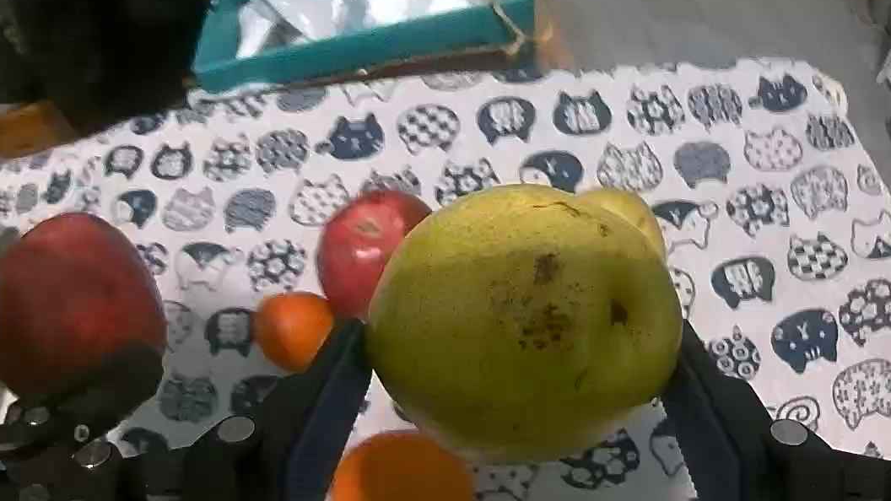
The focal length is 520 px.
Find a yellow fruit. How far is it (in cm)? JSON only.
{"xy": [526, 315], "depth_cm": 8.3}
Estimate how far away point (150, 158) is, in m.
0.339
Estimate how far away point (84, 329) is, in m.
0.105
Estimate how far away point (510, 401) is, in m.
0.081
